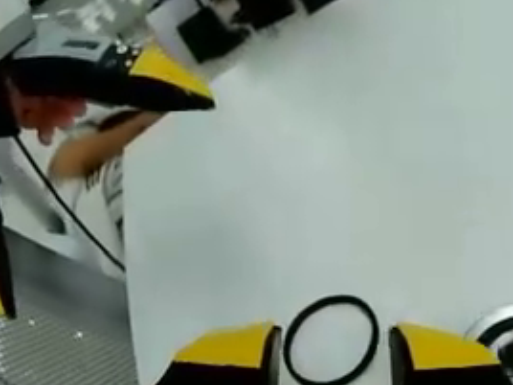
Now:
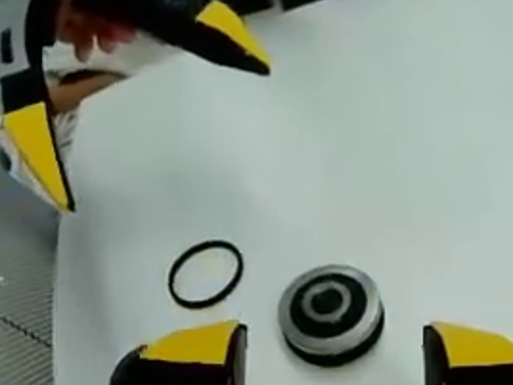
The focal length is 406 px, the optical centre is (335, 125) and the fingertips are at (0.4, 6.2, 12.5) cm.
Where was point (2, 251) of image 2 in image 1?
[75, 346]
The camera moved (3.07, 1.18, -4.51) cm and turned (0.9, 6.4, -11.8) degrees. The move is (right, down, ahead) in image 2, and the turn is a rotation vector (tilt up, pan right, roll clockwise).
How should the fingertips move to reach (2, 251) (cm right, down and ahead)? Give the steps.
In image 1: (75, 346)
Lens distortion: too large to triangulate
Depth ≈ 21.0 cm
Right of the camera ≈ -24.2 cm
Down from the camera ≈ 9.2 cm
From the fingertips = (right, down, depth) - fingertips = (-24.2, 9.2, 21.0) - (0.4, 6.2, 12.5) = (-24.6, 3.0, 8.5) cm
Between the fingers? no
